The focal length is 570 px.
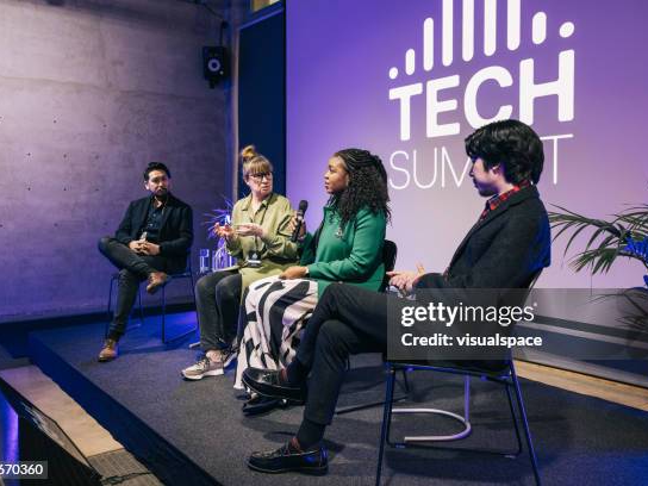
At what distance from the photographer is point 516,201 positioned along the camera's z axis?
1.81m

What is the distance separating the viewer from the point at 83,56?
5.32 meters

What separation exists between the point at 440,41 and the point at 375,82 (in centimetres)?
68

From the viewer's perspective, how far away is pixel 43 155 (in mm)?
5138

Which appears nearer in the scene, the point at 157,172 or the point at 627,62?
the point at 627,62

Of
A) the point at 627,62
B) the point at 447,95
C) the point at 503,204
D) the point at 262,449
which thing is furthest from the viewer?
the point at 447,95

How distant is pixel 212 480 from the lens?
193 cm

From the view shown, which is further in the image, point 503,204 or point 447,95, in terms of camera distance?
point 447,95

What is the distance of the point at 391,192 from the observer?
4193 millimetres

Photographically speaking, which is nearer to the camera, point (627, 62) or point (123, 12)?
point (627, 62)

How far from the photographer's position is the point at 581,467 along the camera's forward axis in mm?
2006

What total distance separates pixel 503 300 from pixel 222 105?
5.00 m

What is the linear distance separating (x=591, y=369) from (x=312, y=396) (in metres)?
2.07

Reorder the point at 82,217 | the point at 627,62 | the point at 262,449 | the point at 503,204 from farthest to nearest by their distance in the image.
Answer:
1. the point at 82,217
2. the point at 627,62
3. the point at 262,449
4. the point at 503,204

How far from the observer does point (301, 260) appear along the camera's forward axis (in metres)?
3.08

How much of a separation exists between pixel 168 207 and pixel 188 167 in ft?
6.81

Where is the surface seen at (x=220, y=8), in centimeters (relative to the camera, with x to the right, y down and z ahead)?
(-110, -251, 612)

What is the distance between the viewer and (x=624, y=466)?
6.62 ft

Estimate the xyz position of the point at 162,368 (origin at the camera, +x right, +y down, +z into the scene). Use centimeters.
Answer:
(-95, 74, 335)

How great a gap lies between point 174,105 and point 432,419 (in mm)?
4485

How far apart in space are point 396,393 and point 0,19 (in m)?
4.61

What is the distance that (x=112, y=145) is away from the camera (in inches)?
216

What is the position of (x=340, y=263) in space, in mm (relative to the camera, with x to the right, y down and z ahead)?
(72, 93, 2555)
